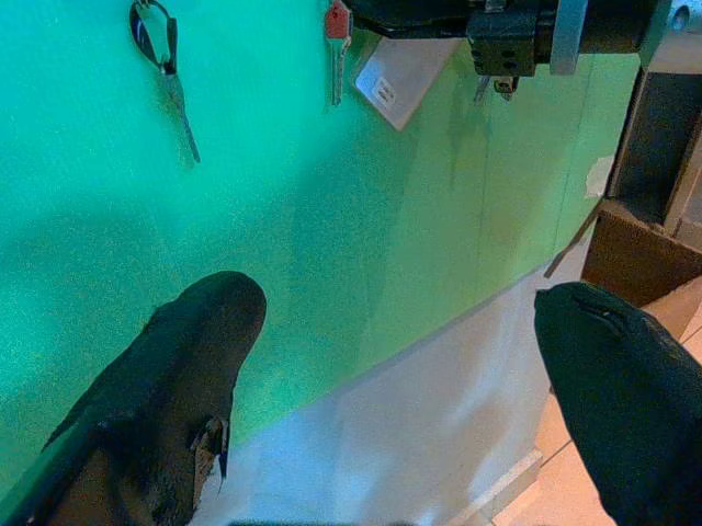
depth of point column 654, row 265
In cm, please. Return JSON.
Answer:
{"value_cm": 86.9}
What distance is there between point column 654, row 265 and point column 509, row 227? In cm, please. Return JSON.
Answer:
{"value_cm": 64.1}
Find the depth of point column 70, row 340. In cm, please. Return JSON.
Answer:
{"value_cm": 23.6}
